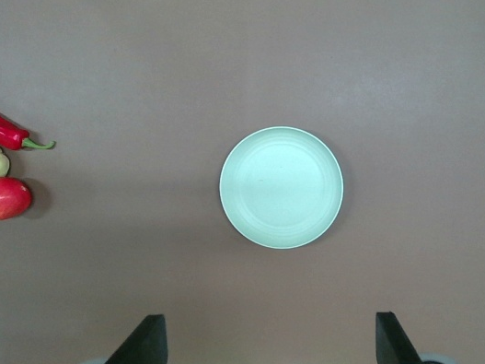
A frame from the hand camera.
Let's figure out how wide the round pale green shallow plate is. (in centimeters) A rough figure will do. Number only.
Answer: 22
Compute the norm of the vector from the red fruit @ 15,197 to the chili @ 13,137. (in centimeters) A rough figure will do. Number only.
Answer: 11
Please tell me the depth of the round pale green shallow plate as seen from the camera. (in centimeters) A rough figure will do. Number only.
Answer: 66
